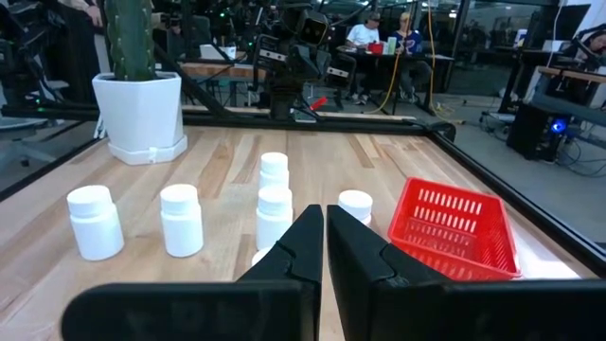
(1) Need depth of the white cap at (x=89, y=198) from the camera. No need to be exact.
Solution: 0.30 m
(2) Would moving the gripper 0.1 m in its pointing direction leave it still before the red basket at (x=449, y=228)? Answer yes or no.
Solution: yes
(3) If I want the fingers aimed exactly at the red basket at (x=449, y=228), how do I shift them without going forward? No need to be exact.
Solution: right by 0.18 m / down by 0.16 m
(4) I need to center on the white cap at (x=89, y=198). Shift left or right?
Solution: left
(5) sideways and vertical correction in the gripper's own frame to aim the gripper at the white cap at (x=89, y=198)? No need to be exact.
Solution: left by 0.22 m / down by 0.08 m
